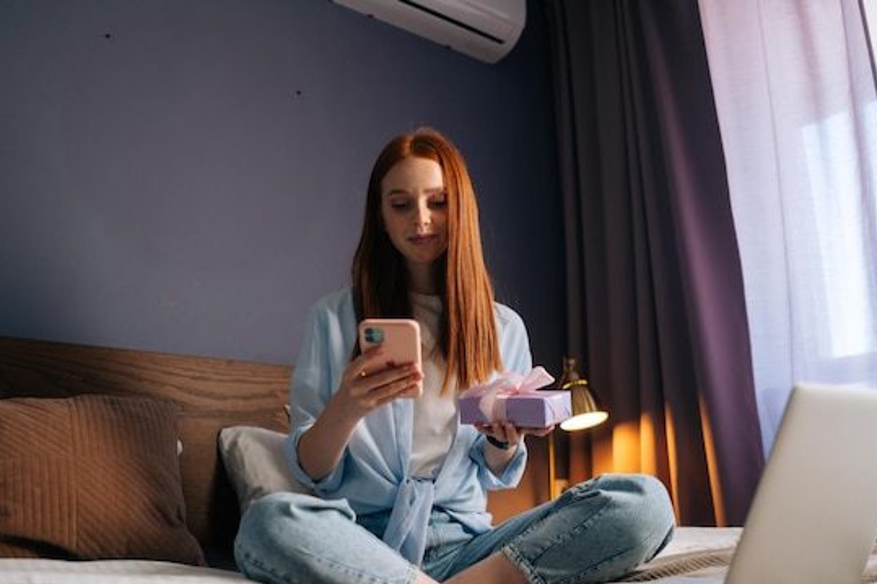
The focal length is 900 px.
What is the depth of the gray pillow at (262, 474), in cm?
210.7
